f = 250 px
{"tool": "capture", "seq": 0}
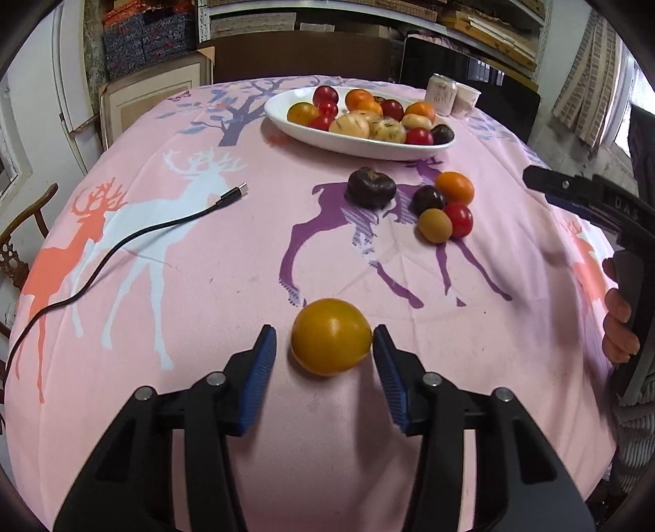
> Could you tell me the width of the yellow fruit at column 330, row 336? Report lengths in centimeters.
3.7
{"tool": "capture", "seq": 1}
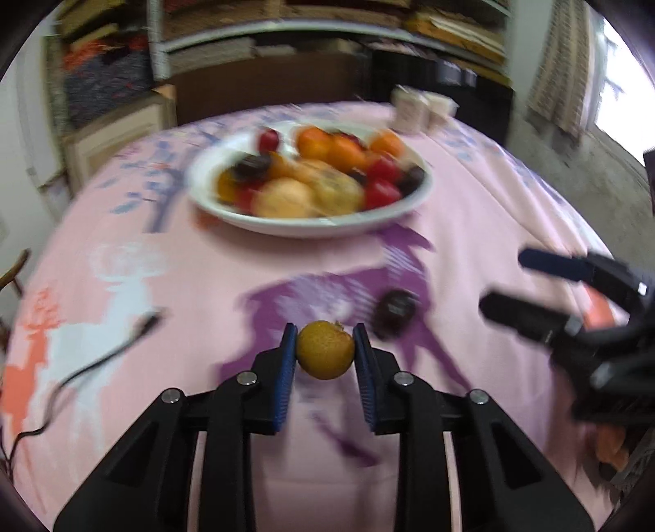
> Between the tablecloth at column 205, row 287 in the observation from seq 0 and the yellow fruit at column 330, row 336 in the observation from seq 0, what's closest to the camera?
yellow fruit
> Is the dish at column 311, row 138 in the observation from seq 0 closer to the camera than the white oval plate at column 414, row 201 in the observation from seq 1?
no
